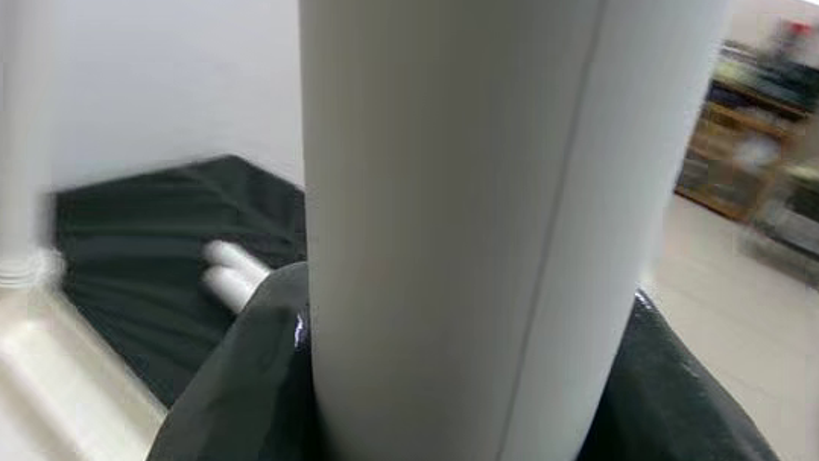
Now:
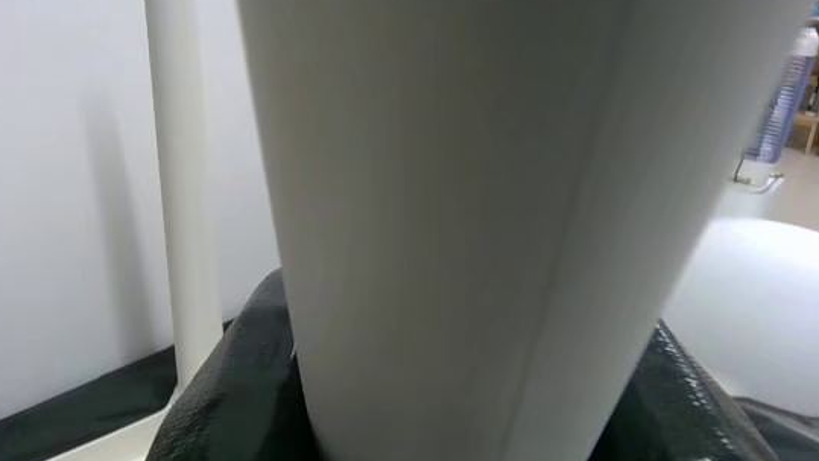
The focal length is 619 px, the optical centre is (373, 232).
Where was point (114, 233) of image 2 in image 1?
out of view
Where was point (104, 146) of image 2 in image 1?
out of view
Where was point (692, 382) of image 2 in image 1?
on the gripper
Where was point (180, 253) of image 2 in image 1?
[8, 88]
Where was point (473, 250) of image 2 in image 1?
out of view
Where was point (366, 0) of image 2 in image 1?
out of view
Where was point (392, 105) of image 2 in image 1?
out of view
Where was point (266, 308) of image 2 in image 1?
on the gripper
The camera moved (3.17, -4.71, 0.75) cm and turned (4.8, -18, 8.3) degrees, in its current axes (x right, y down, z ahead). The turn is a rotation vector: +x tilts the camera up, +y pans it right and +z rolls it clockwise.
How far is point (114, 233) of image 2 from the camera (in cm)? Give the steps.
In image 1: out of view, so can't triangulate
Depth ≈ 56.3 cm
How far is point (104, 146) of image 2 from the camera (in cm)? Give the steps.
In image 1: out of view, so can't triangulate
Depth ≈ 52.9 cm
